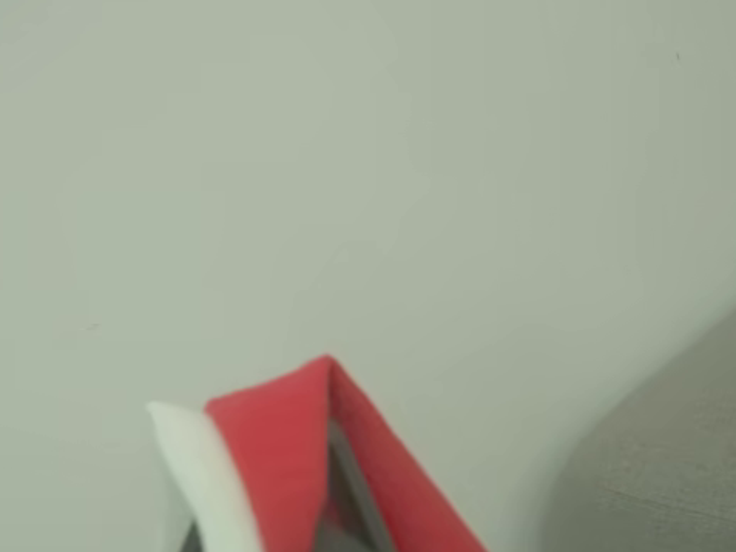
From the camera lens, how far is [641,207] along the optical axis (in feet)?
2.508

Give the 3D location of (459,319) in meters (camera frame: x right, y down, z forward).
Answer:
(0.077, 0.039, 0.647)

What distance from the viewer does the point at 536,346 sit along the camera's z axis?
2.294ft

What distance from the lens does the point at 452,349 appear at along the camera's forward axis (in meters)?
0.645

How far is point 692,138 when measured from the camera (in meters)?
0.802

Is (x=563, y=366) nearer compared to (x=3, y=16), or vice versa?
(x=3, y=16)

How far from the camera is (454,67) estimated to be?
62.2 cm

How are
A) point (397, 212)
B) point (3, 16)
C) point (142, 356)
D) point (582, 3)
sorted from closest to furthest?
point (3, 16), point (142, 356), point (397, 212), point (582, 3)

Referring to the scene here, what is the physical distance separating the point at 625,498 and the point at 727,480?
80 mm

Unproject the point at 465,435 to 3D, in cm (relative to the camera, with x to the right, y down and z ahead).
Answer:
(8.5, 14.1, 66.0)

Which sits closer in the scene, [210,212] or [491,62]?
[210,212]

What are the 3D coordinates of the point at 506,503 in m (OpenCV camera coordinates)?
(0.128, 0.211, 0.693)

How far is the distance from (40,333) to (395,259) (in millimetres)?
277

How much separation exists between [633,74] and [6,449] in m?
0.636

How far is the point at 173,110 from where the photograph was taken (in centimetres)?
49.2

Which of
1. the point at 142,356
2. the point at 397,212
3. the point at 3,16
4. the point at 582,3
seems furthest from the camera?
the point at 582,3

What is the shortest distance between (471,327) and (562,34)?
27.1 cm

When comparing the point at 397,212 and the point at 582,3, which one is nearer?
the point at 397,212

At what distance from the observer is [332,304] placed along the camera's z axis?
574 millimetres

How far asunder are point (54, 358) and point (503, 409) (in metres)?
0.397

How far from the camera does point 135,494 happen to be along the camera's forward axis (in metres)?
0.494

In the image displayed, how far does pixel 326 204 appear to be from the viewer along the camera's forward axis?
565 mm

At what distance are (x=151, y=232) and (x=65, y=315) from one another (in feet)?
0.257
